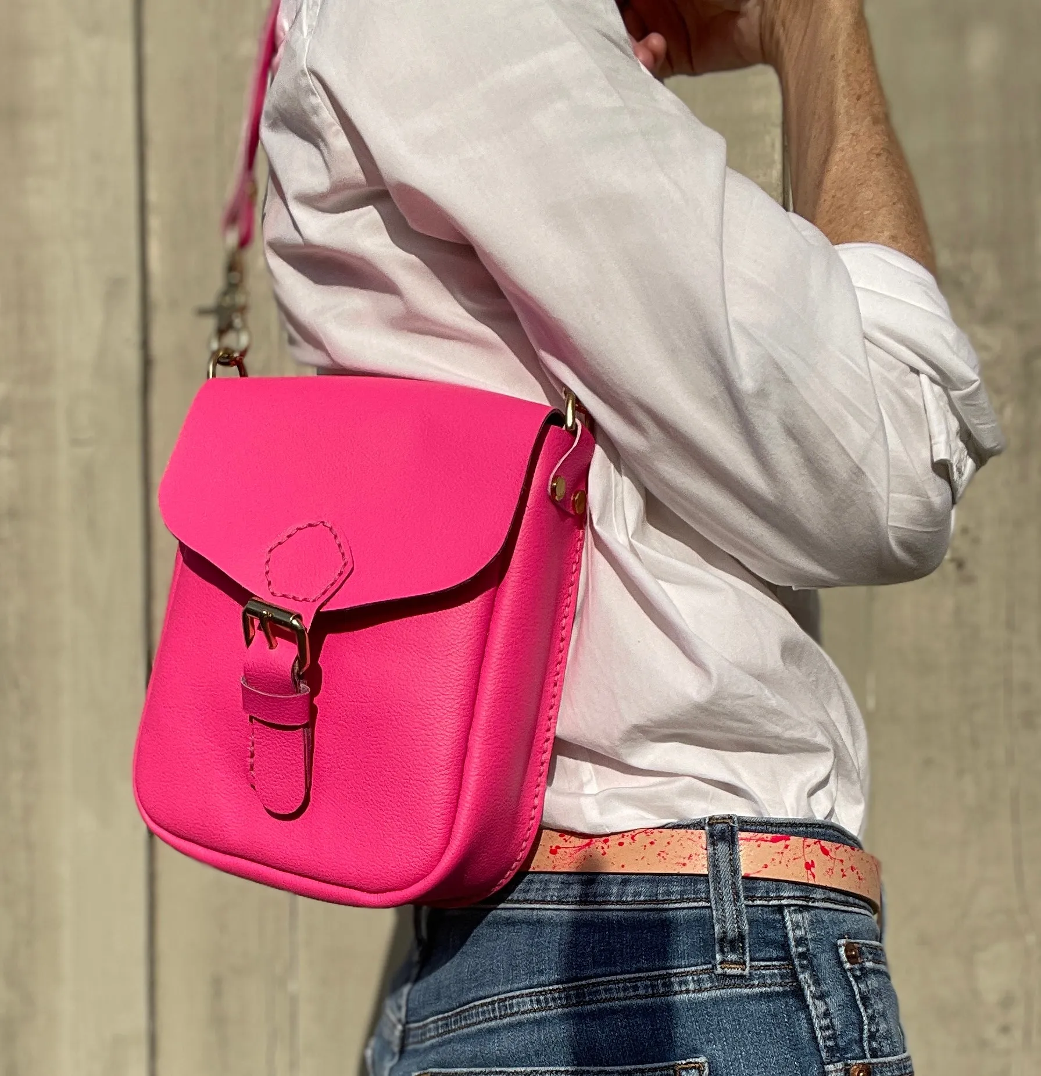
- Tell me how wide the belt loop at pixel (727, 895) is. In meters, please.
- 0.013 meters
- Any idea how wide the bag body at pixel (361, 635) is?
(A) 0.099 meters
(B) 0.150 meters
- (B)
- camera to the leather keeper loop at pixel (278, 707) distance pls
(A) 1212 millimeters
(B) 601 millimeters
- (B)
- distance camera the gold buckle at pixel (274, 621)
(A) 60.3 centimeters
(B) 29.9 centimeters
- (A)
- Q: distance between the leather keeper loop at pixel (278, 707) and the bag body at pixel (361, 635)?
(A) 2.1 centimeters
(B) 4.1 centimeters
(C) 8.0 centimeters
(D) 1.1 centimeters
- (B)
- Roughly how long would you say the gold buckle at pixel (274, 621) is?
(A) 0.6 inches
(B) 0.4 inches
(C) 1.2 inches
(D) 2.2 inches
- (C)
